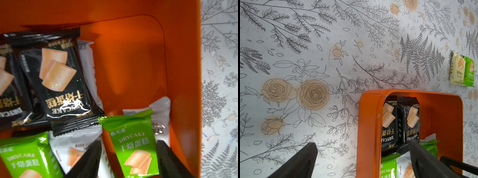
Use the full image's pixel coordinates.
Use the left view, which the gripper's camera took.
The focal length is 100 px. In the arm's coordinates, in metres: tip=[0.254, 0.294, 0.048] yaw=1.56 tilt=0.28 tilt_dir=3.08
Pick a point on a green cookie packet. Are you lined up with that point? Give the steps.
Green cookie packet: at (134, 154)
Spot straight below the gripper: (129, 142)
Gap right in the image ≈ 0.006 m
Gap up in the image ≈ -0.012 m
Image right, in the arm's axes = (cos(yaw), sin(yaw)) = (cos(1.56), sin(1.56)) = (0.011, 1.000)
Image up, in the arm's axes = (-sin(yaw), cos(yaw)) = (-1.000, 0.011)
Move = gap right × image right + gap up × image up = 0.006 × (0.011, 1.000) + (-0.012) × (-1.000, 0.011) = (0.012, 0.006) m
New position = tip + move = (0.254, 0.294) + (0.012, 0.006) = (0.266, 0.300) m
Distance to move = √(0.012² + 0.006²) = 0.013 m
Lined up (within 0.02 m)? 0.013 < 0.02, so yes
